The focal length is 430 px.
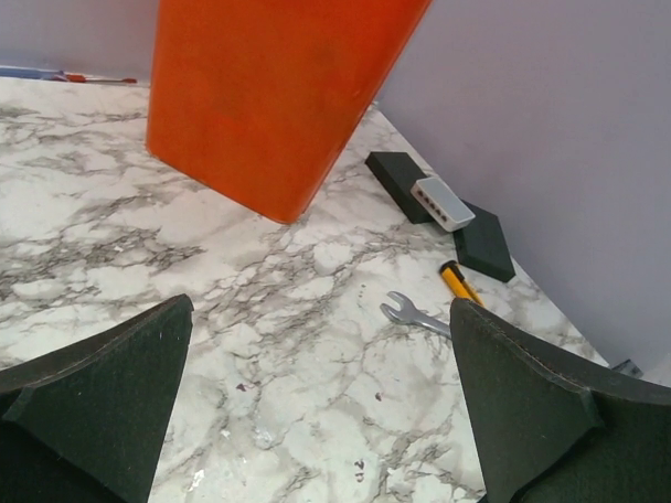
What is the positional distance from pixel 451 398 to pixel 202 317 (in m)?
0.306

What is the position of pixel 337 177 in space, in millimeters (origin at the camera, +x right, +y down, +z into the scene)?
(3, -125, 729)

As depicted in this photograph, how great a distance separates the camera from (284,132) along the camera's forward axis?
497mm

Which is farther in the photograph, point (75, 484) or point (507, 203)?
point (507, 203)

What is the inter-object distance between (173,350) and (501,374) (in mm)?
95

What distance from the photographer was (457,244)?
0.739 metres

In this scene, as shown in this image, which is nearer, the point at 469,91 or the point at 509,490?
the point at 509,490

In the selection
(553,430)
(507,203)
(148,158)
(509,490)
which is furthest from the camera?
(507,203)

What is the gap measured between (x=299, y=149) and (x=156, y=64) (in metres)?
0.189

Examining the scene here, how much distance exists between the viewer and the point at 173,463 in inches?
13.67

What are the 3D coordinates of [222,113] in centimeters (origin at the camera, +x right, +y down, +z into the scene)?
(-13.1, -16.0, 50.0)

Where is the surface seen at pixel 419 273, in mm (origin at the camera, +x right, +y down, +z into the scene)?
(128, 33, 653)

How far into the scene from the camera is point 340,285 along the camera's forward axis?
56.3 centimetres

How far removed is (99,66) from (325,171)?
1.278ft

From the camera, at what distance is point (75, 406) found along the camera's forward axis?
84 mm

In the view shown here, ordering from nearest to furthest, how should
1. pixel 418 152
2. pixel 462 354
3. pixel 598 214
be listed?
pixel 462 354, pixel 598 214, pixel 418 152

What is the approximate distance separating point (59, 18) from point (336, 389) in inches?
23.27

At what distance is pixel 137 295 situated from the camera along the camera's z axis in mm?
431

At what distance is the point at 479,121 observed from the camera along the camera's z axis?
0.846 metres

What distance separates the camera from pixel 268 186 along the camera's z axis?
1.817 feet

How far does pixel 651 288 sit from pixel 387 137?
0.550 m

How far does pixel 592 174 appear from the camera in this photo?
0.714 meters

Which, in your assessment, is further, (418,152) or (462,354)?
(418,152)
